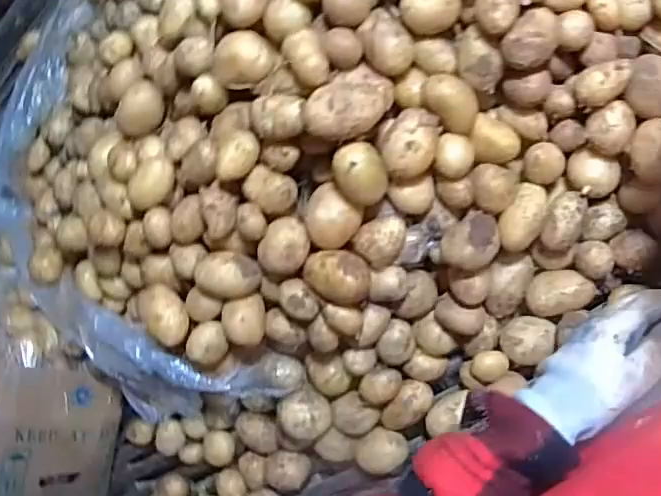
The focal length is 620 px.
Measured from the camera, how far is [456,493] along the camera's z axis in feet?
1.255

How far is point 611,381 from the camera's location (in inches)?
15.14

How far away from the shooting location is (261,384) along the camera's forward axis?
60.7 cm

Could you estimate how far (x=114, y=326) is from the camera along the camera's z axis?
63.2 centimetres

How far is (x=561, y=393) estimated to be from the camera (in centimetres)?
39.6

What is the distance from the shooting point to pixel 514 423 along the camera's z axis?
386 millimetres

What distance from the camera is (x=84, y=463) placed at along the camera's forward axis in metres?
0.771

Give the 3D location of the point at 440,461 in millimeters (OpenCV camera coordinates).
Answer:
(72, 147, 398)

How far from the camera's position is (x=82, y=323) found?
65.4 centimetres

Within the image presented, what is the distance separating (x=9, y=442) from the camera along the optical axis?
2.147 feet
